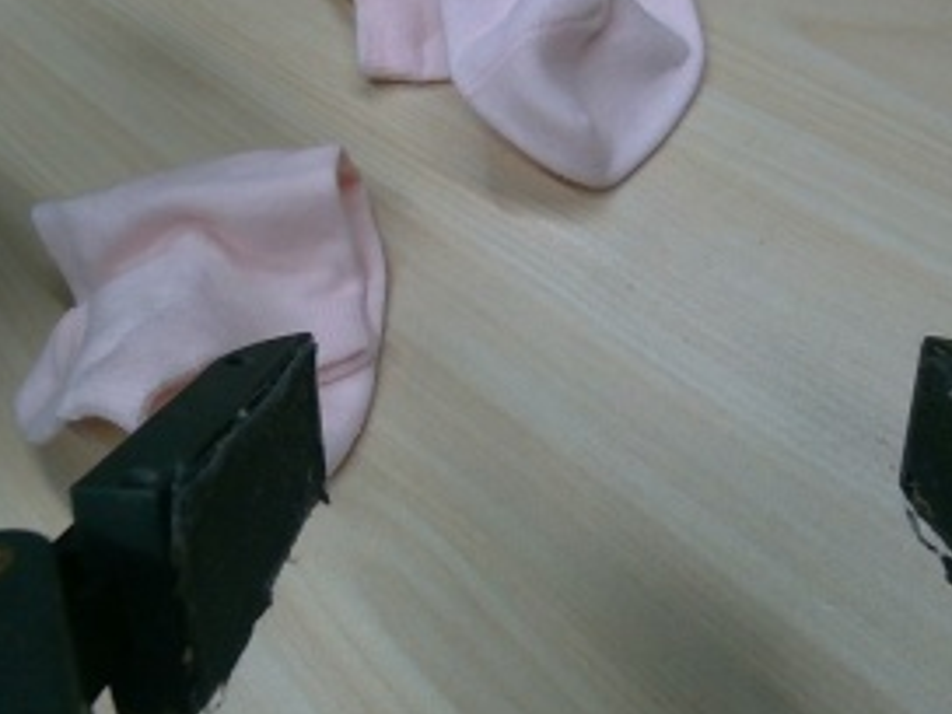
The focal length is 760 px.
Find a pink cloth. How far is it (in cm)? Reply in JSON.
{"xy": [218, 257], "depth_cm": 17.5}
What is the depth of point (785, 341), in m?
0.17
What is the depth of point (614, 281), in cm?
17.9
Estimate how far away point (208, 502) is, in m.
0.07
